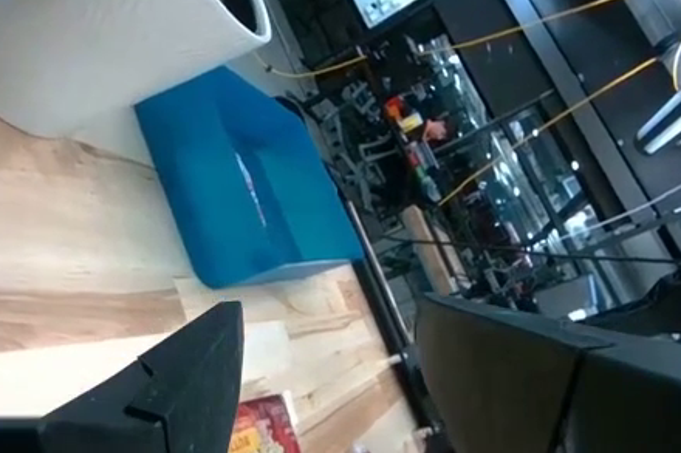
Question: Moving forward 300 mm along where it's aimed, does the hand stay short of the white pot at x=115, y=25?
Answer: No.

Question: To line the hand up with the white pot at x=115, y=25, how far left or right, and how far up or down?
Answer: Move 83 mm left and 66 mm up.

